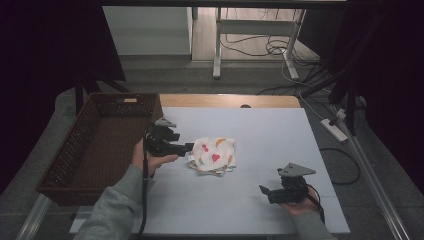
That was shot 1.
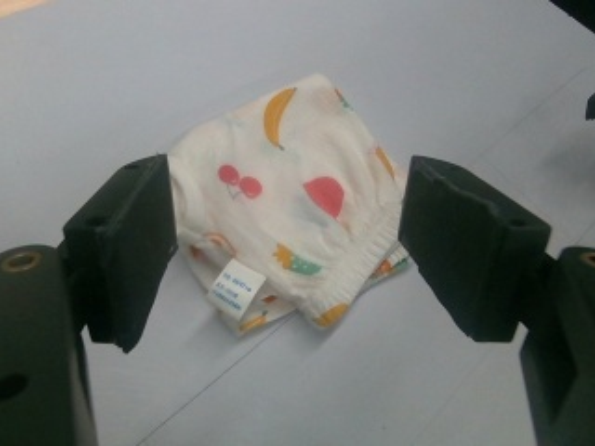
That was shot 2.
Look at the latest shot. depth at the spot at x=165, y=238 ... 10.4 cm.
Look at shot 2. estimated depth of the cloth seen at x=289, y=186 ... 26.0 cm.
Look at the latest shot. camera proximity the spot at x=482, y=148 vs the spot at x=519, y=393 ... The spot at x=519, y=393.
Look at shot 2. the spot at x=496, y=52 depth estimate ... 39.4 cm.
